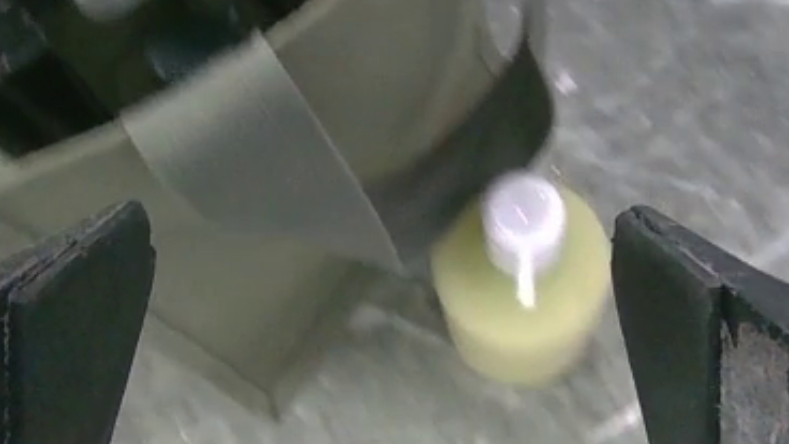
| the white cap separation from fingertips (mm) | 167 |
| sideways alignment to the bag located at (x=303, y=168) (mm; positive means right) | -26 |
